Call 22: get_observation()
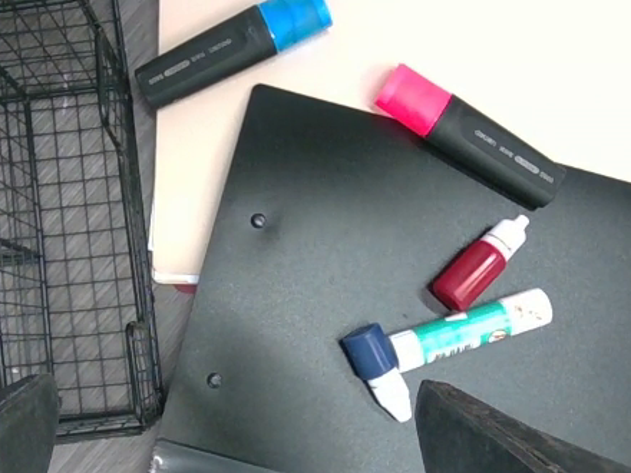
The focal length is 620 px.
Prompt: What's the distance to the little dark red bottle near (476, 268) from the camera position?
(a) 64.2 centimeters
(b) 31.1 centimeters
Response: b

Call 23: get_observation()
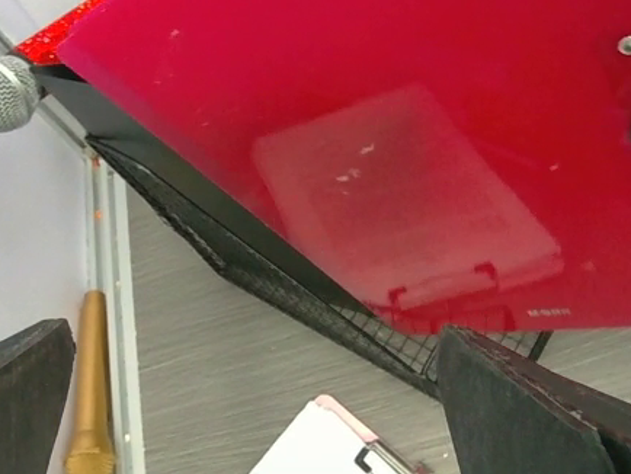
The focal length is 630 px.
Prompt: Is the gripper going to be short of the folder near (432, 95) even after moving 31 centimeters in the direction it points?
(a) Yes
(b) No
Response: b

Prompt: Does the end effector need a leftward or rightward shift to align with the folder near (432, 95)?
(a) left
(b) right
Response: b

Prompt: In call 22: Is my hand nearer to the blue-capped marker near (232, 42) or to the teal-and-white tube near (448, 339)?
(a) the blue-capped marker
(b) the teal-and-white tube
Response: b

